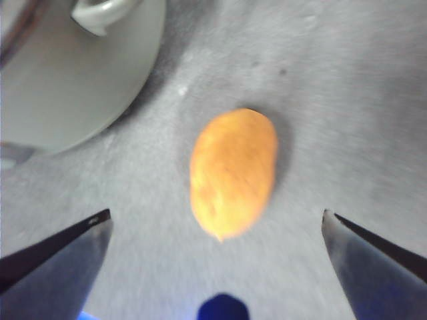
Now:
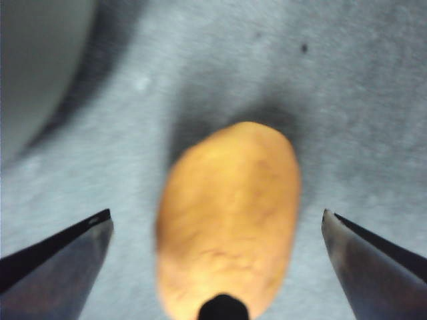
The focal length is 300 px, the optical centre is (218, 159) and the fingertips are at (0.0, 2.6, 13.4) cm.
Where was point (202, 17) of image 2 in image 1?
[222, 53]
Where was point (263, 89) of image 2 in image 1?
[257, 95]
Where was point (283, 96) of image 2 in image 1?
[269, 99]
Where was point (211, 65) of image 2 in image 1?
[226, 81]
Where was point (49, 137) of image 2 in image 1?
[121, 123]
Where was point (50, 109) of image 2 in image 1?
[124, 106]
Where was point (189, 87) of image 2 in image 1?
[211, 93]
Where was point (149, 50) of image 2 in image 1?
[188, 71]
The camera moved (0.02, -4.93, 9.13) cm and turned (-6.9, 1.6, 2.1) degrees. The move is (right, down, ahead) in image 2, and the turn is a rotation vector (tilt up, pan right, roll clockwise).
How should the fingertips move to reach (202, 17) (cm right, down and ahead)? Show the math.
Same point in image 1: (222, 53)
Lens distortion: small
Without the rotation = (222, 53) rotated by (6.9, -1.6, -2.1) degrees = (209, 10)
Disparity in x = 209 - 202 = 7 px, too small to triangulate
Depth by eye ≈ 15.9 cm
Right of the camera = (x - centre x) · depth / focal length = (202 - 218) · 15.9 / 300 = -0.8 cm
Down from the camera = (y - centre y) · depth / focal length = (17 - 159) · 15.9 / 300 = -7.5 cm
Offset = (right, down, depth) - fingertips = (-0.8, -7.5, 15.9) - (0.0, 2.6, 13.4) = (-0.8, -10.1, 2.5) cm
Would the fingertips close on that exact spot? no
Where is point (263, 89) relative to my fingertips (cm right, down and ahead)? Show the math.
Same point in image 1: (257, 95)
Lens distortion: small
Without the rotation = (257, 95) rotated by (6.9, -1.6, -2.1) degrees = (247, 55)
Disparity in y = 55 - 89 = -34 px
Pixels from centre = 55 - 159 = -104 px
Depth = (focal length · move down - pixels from centre · move ahead) / disparity = (300 · (-4.93) - (-104) · 9.13) / (-34) = (-1479 - (-949.52)) / (-34) = -529.48 / (-34) = 15.6 cm
Right of the camera = (x - centre x) · depth / focal length = (263 - 218) · 15.6 / 300 = 2.3 cm
Down from the camera = (y - centre y) · depth / focal length = (89 - 159) · 15.6 / 300 = -3.6 cm
Offset = (right, down, depth) - fingertips = (2.3, -3.6, 15.6) - (0.0, 2.6, 13.4) = (2.3, -6.2, 2.2) cm
Would the fingertips close on that exact spot? no
